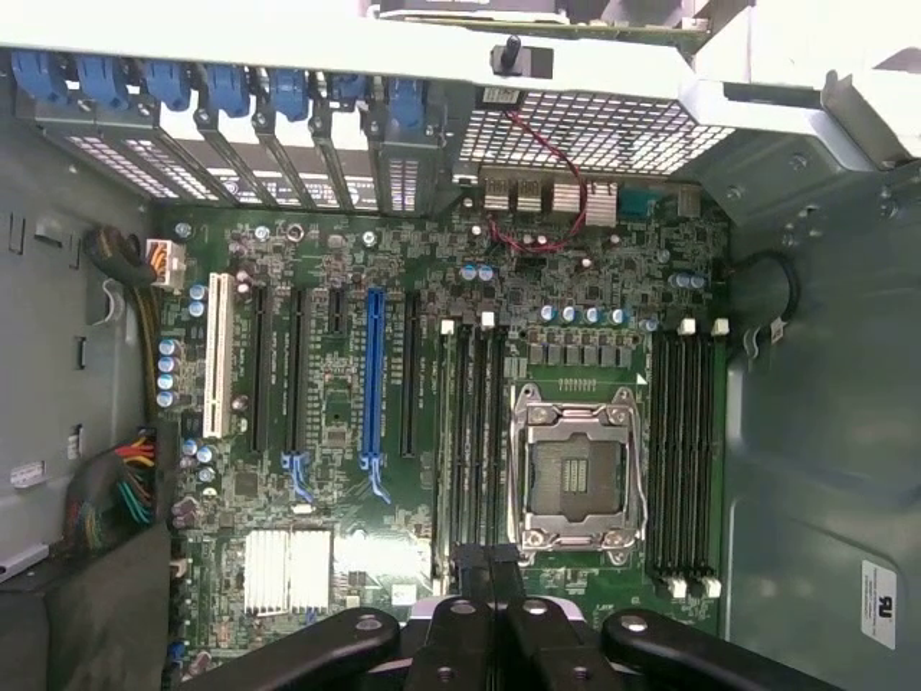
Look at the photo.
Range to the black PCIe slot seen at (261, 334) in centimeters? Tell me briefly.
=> It's 30.6 cm away.
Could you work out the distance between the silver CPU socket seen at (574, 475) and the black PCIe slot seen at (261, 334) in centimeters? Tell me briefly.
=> roughly 19.3 cm
